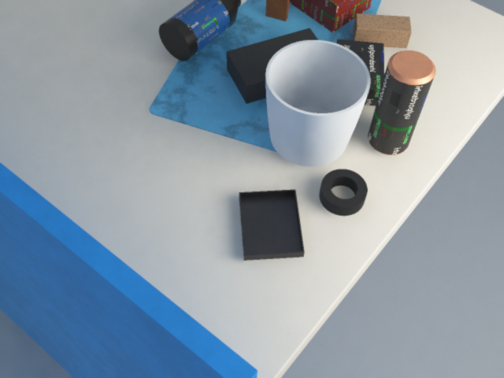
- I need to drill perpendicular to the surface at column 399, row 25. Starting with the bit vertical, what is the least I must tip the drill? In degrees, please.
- About 0°
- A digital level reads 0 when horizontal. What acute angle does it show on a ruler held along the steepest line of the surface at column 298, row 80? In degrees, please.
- About 84°
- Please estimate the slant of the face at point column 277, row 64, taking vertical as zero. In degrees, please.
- About 3°
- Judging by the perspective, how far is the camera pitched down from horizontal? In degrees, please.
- About 56°
